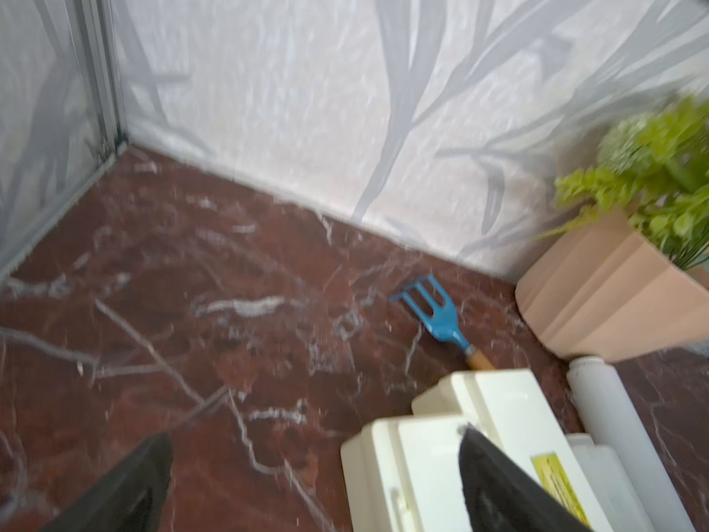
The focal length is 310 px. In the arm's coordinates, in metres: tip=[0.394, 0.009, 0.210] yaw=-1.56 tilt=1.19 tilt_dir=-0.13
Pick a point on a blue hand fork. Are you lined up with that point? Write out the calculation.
Blue hand fork: at (440, 323)
Spot straight below the gripper: (227, 507)
Error right in the image ≈ 0.238 m
Error up in the image ≈ 0.186 m
Image right, in the arm's axes = (cos(yaw), sin(yaw)) = (cos(-1.56), sin(-1.56)) = (0.011, -1.000)
Image up, in the arm's axes = (-sin(yaw), cos(yaw)) = (1.000, 0.011)
Move = error right * image right + error up * image up = 0.238 * (0.011, -1.000) + 0.186 * (1.000, 0.011) = (0.189, -0.236) m
Goal = tip + move = (0.394, 0.009) + (0.189, -0.236) = (0.583, -0.227) m
Length of the move = sqrt(0.189^2 + (-0.236)^2) = 0.302 m
Lined up (within 0.02 m)? 0.302 >= 0.02, so no
